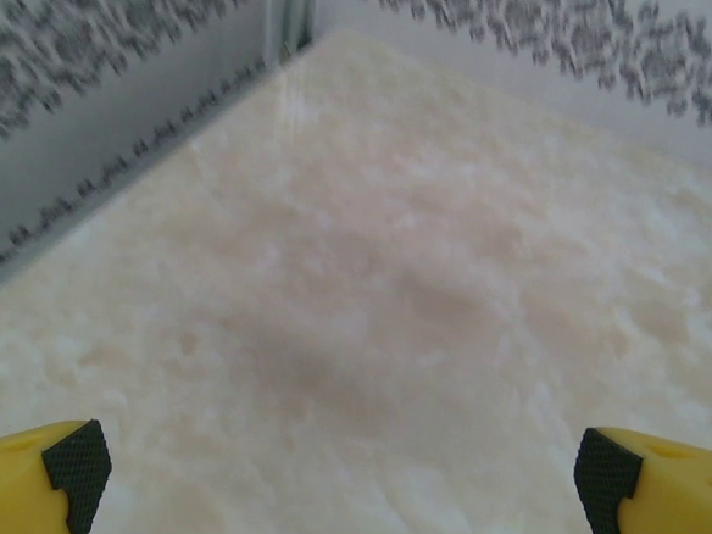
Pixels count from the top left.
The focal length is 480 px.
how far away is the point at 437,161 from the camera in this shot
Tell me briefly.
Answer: In this image, the depth of the point at 437,161 is roughly 38.4 cm.
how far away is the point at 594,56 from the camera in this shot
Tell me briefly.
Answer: In this image, the depth of the point at 594,56 is roughly 41.1 cm.
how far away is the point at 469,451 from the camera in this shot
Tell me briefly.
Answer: In this image, the depth of the point at 469,451 is roughly 24.4 cm.
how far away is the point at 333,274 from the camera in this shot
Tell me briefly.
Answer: In this image, the depth of the point at 333,274 is roughly 30.0 cm.
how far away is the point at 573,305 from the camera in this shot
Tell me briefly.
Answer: In this image, the depth of the point at 573,305 is roughly 31.4 cm.
